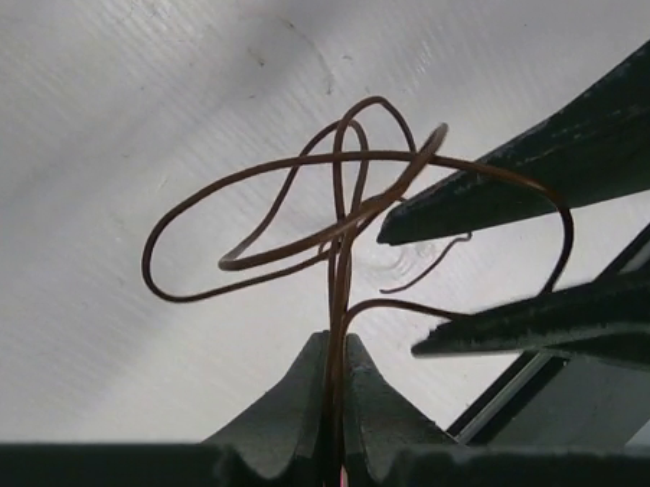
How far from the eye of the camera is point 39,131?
0.186m

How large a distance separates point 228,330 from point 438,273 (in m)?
0.109

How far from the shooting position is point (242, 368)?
25.4cm

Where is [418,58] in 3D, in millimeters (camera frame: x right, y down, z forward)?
(38, -75, 234)

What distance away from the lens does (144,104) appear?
7.73 inches

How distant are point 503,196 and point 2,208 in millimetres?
161

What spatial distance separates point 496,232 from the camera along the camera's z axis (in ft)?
0.952

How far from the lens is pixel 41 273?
0.661 feet

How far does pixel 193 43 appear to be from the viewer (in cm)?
19.6

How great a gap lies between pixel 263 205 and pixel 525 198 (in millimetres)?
130

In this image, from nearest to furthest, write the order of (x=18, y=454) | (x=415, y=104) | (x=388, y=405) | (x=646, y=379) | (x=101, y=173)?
1. (x=18, y=454)
2. (x=388, y=405)
3. (x=101, y=173)
4. (x=415, y=104)
5. (x=646, y=379)

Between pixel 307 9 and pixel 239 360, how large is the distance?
0.147m

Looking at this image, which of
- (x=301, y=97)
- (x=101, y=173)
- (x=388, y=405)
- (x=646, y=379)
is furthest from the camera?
(x=646, y=379)

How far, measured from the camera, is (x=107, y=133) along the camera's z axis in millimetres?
195

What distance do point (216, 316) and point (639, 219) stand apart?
10.18 inches

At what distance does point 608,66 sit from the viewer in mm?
280

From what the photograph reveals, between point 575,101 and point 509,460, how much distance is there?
8.6 centimetres

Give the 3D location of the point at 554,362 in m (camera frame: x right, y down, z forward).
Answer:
(0.147, 0.076, 0.355)

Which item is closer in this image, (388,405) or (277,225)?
(388,405)

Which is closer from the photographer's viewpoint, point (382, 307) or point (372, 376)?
point (372, 376)

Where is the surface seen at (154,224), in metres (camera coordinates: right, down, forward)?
(-0.063, -0.007, 0.213)

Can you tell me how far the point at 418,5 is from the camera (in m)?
0.226

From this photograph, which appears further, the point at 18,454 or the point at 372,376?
the point at 372,376
